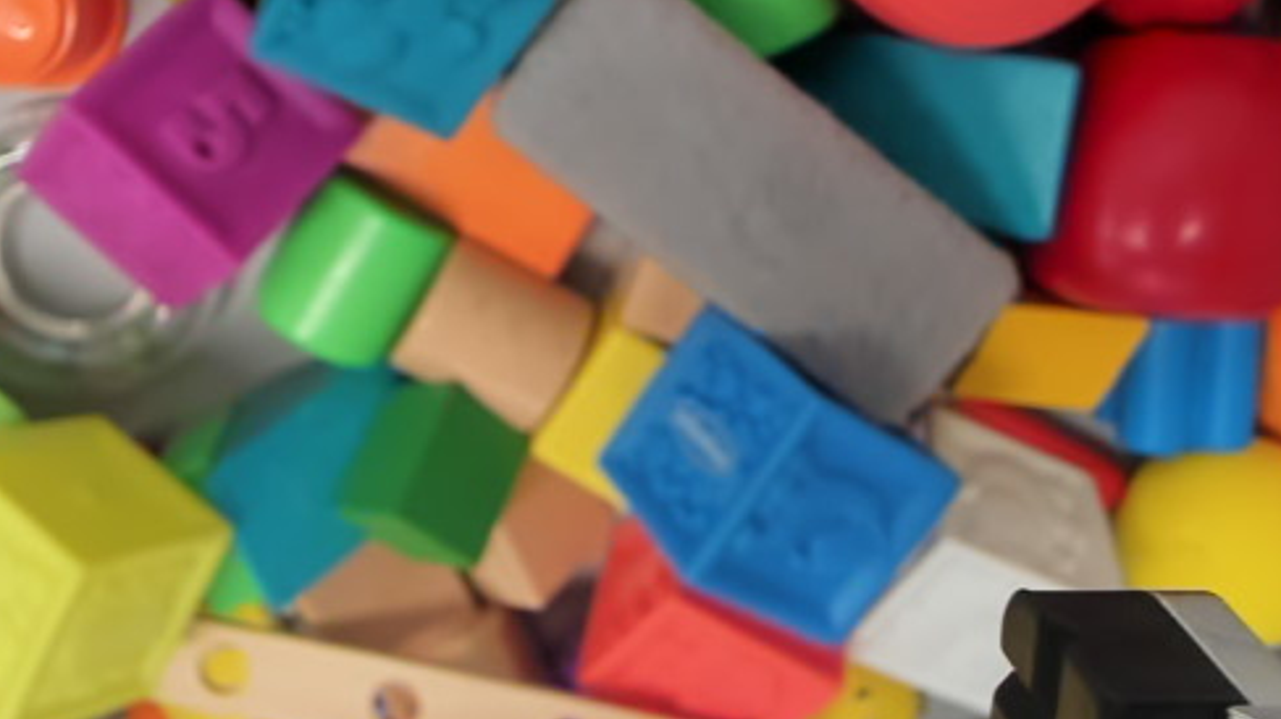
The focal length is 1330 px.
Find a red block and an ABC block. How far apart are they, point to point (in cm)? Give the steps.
Red block: at (665, 649), depth: about 35.8 cm
ABC block: at (187, 150), depth: about 31.4 cm
Offset across the image: about 17.5 cm
Depth offset = 35.8 - 31.4 = 4.4 cm
Total distance = sqrt(offset across the image^2 + depth offset^2) = sqrt(17.5^2 + 4.4^2) = 18.0 cm
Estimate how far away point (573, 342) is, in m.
0.361
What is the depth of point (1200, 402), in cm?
36.7
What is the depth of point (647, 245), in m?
0.315
